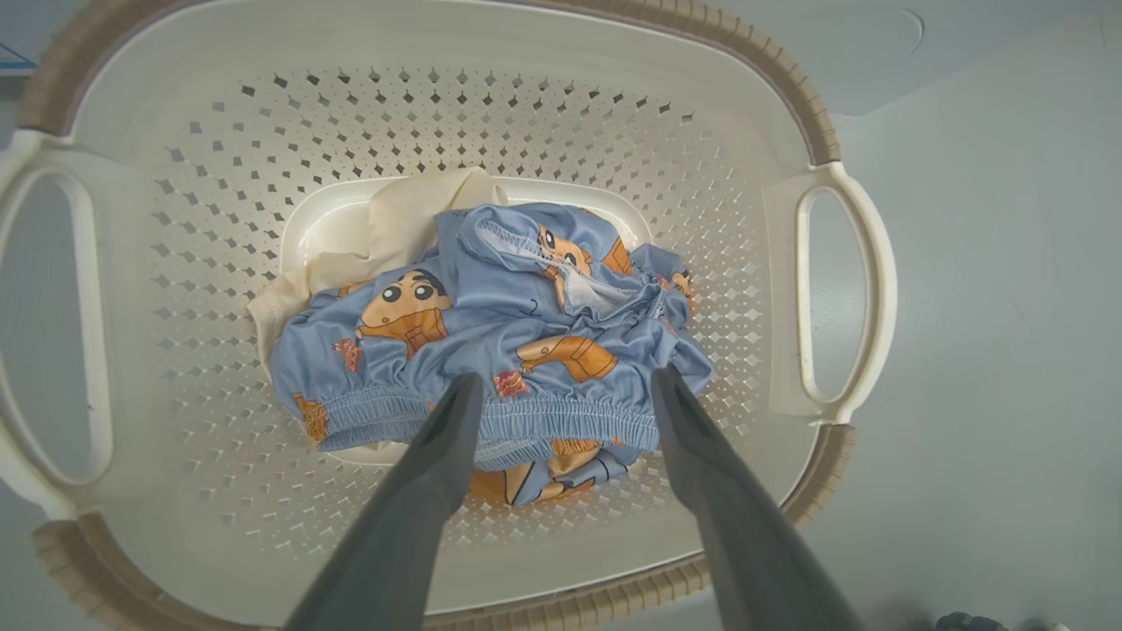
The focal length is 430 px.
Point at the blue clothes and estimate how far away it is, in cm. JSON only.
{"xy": [527, 334], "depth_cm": 17.0}
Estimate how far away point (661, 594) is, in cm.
14.5
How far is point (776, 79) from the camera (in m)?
0.162
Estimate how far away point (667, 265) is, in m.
0.242
